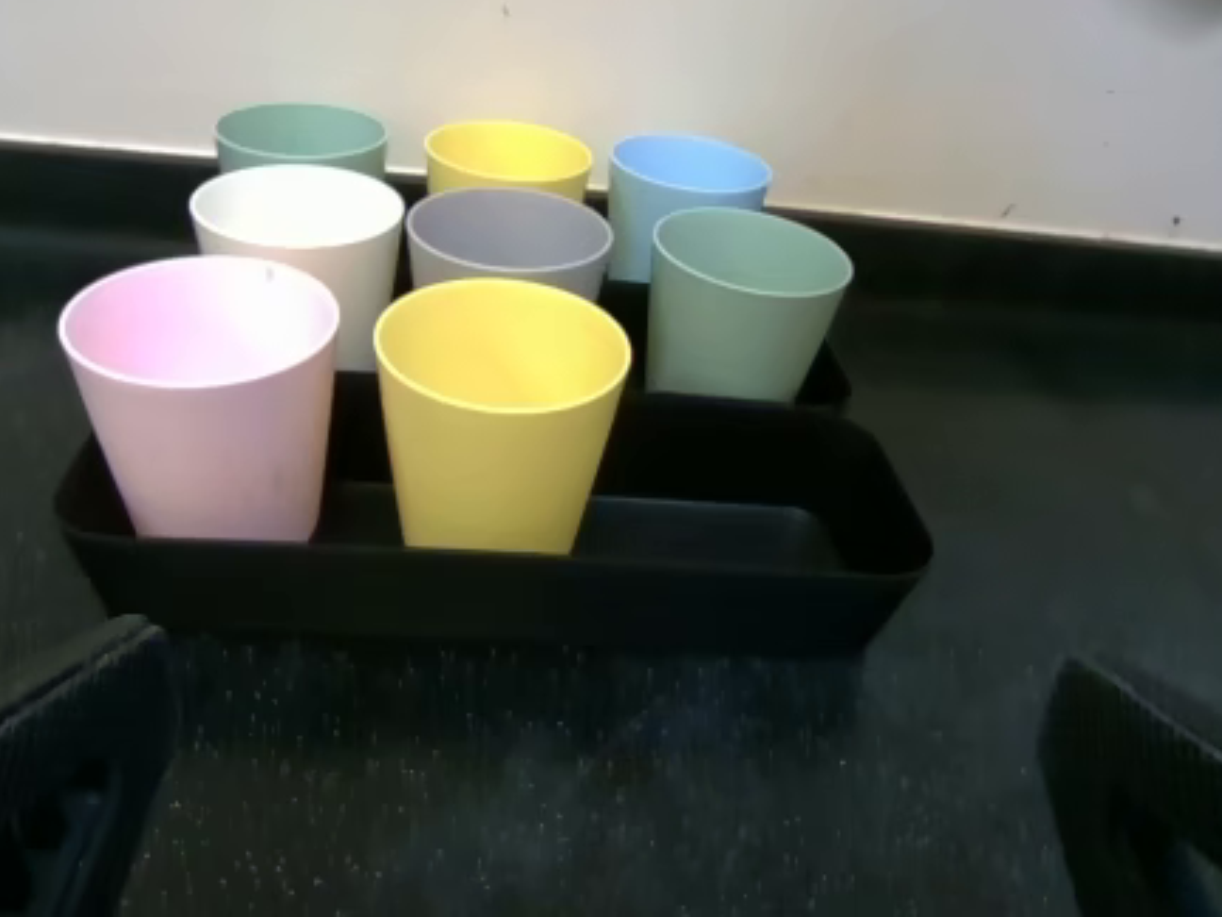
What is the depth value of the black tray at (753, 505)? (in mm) Estimated at 361 mm.
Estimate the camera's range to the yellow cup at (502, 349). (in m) Somewhere near 0.315 m.
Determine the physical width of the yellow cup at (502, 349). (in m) Around 0.067 m across.
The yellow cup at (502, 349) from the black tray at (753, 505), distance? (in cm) Approximately 12.1 cm.
